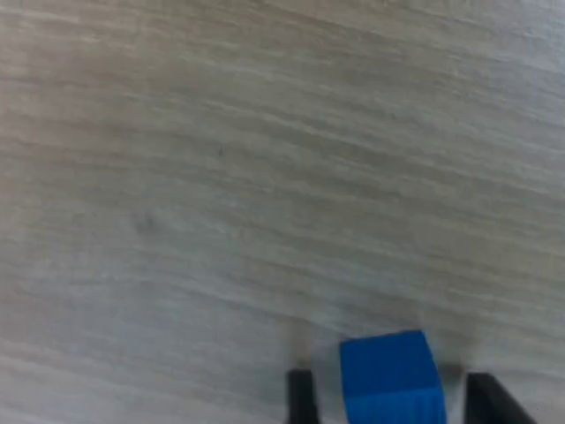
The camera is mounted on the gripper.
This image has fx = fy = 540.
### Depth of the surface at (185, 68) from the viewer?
about 0.138 metres

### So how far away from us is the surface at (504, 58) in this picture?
about 0.134 metres

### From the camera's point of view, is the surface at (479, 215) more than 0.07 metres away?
yes

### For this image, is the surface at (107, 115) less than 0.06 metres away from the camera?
no

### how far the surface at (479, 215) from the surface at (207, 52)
about 0.084 metres

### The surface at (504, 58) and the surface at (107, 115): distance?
about 0.102 metres

